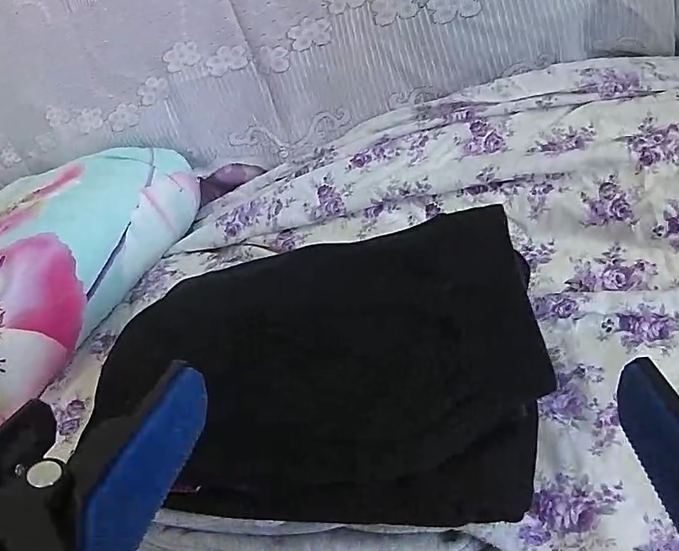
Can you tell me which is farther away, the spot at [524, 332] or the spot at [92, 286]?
It's the spot at [92, 286].
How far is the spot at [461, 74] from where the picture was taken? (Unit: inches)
18.4 inches from the camera.
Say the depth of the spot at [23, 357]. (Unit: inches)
15.0 inches, roughly.
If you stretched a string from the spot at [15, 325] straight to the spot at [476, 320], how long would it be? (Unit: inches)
Estimated: 14.7 inches.
